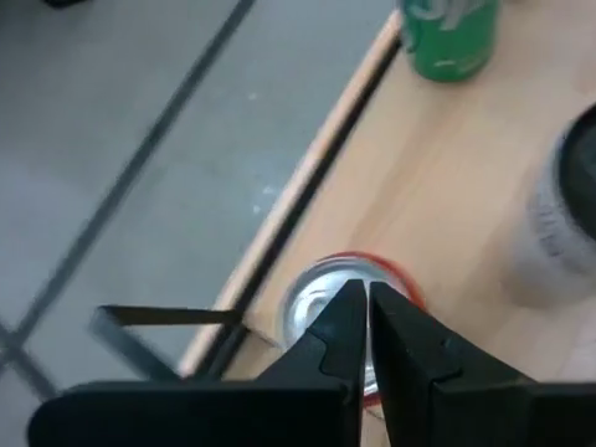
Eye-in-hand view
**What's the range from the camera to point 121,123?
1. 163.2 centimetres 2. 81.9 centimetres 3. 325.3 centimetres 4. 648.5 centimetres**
1

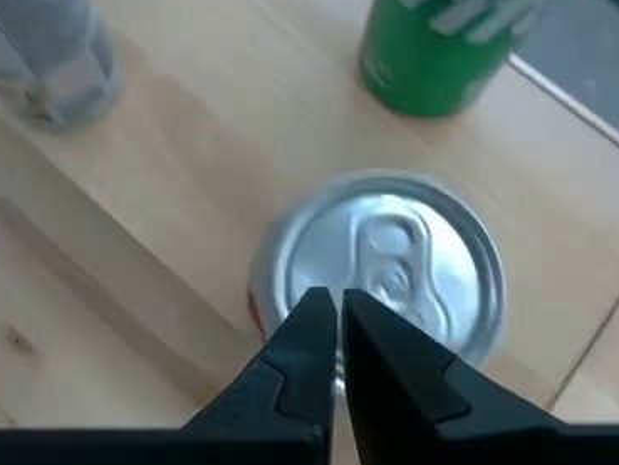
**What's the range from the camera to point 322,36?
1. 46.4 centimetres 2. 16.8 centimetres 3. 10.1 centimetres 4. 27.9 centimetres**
4

